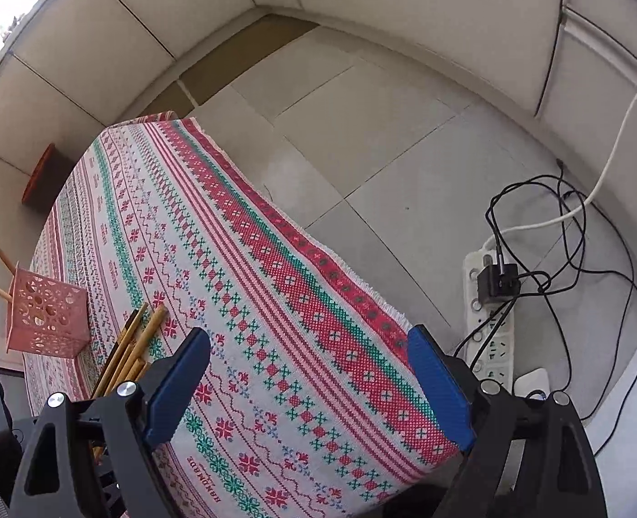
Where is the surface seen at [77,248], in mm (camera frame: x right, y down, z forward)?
(-345, -14, 291)

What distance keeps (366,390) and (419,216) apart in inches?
13.60

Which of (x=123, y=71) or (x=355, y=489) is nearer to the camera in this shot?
(x=355, y=489)

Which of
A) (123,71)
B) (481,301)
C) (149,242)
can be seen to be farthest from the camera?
(123,71)

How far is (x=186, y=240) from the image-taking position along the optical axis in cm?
20.5

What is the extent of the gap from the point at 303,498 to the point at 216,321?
0.13 m

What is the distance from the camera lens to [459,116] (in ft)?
1.47

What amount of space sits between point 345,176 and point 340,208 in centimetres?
6.4

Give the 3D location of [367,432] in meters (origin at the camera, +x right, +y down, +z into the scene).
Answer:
(0.026, 0.090, 0.124)

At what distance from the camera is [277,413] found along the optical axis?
0.471 feet

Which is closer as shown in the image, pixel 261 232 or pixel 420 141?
pixel 261 232

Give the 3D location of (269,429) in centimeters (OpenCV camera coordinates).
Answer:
(-2.8, 10.1, 14.2)

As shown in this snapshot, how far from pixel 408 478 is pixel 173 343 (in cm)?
18.2

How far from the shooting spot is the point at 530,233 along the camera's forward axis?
1.137 feet

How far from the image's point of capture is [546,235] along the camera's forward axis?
0.33 m

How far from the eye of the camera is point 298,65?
64.4 centimetres

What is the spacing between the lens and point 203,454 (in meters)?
0.15

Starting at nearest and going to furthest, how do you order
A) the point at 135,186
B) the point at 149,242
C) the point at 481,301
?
1. the point at 149,242
2. the point at 135,186
3. the point at 481,301

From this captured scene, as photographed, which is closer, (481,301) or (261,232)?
(261,232)

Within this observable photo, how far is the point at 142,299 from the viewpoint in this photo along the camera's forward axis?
0.681 feet

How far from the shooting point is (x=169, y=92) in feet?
2.88

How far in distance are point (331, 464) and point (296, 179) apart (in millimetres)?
479

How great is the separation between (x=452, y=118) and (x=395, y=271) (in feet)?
1.07
